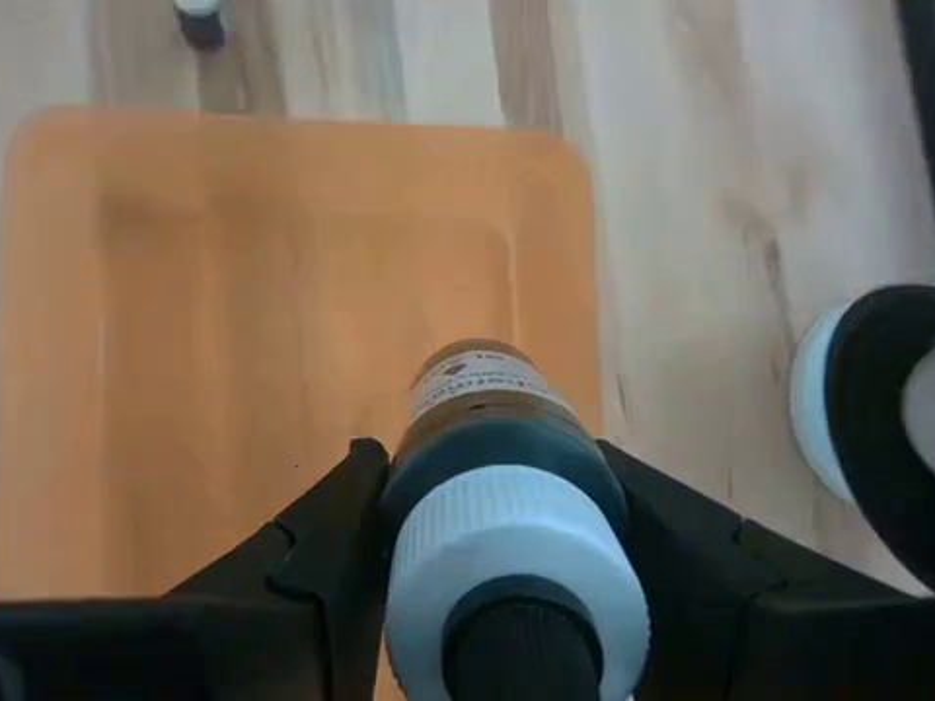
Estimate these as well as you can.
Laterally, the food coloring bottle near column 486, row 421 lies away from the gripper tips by 3 mm left.
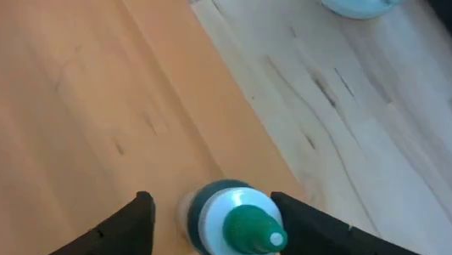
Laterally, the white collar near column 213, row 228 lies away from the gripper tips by 2 mm left.
